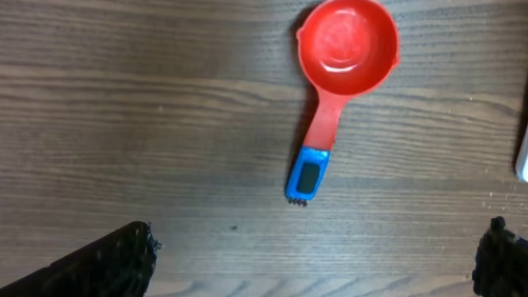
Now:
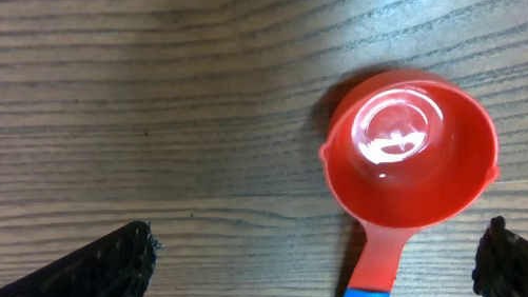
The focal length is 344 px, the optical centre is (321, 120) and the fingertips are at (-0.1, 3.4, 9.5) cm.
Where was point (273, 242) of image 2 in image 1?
[252, 118]
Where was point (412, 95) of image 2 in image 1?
[354, 16]
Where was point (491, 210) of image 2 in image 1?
[398, 107]
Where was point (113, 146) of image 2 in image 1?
[147, 31]
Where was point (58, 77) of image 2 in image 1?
out of view
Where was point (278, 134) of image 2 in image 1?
[266, 36]
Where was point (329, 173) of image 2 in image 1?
[300, 49]
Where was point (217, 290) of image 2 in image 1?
[204, 155]
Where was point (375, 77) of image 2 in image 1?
out of view
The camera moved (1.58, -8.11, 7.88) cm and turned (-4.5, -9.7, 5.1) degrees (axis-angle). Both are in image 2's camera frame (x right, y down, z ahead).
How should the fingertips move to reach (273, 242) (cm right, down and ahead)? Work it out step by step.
Match in image 1: (252, 118)
Lens distortion: small
Without the rotation = (252, 118) rotated by (4.5, 9.7, -5.1) degrees = (310, 95)
Shift in y = 95 - 242 = -147 px
Pixels from centre = 95 - 120 = -25 px
Depth = (focal length * move down - pixels from centre * move ahead) / shift = (344 * (-8.11) - (-25) * 7.88) / (-147) = (-2789.84 - (-197)) / (-147) = -2592.84 / (-147) = 17.6 cm
Right of the camera = (x - centre x) * depth / focal length = (273 - 321) * 17.6 / 344 = -2.5 cm
Down from the camera = (y - centre y) * depth / focal length = (242 - 120) * 17.6 / 344 = 6.2 cm
From the fingertips = (right, down, depth) - fingertips = (-2.5, 6.2, 17.6) - (-0.1, 3.4, 9.5) = (-2.4, 2.8, 8.1) cm
Would closing now pinch that exact spot? no
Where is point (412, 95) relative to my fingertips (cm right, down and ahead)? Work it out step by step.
Match in image 1: (354, 16)
Lens distortion: small
Without the rotation = (354, 16) rotated by (4.5, 9.7, -5.1) degrees = (405, -23)
Shift in y = -23 - 95 = -118 px
Pixels from centre = -23 - 120 = -143 px
Depth = (focal length * move down - pixels from centre * move ahead) / shift = (344 * (-8.11) - (-143) * 7.88) / (-118) = (-2789.84 - (-1126.84)) / (-118) = -1663 / (-118) = 14.1 cm
Right of the camera = (x - centre x) * depth / focal length = (412 - 321) * 14.1 / 344 = 3.7 cm
Down from the camera = (y - centre y) * depth / focal length = (95 - 120) * 14.1 / 344 = -1.0 cm
From the fingertips = (right, down, depth) - fingertips = (3.7, -1.0, 14.1) - (-0.1, 3.4, 9.5) = (3.8, -4.4, 4.6) cm
Would closing now pinch that exact spot? no
